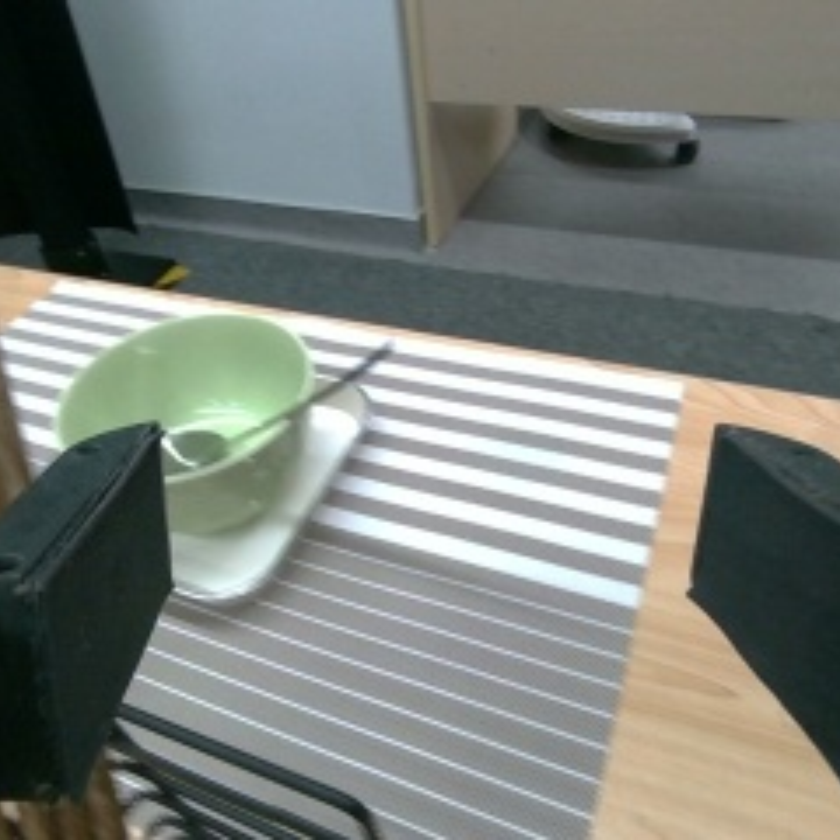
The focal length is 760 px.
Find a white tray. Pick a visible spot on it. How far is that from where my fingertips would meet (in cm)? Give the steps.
Where the fingertips would meet: at (425, 463), depth: about 11.2 cm
White tray: at (225, 561), depth: about 35.6 cm
Forward = object depth - fingertip depth = 35.6 - 11.2 = 24.4 cm
Right of the fingertips: about -7.4 cm
Down from the fingertips: about 6.0 cm
Total distance = sqrt(forward^2 + right^2 + down^2) = sqrt(24.4^2 + (-7.4)^2 + 6.0^2) = 26.2 cm
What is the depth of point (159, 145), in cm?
183.9
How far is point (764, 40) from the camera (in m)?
1.162
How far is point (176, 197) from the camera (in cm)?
192.1
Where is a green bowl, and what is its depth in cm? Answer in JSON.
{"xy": [211, 372], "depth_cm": 40.7}
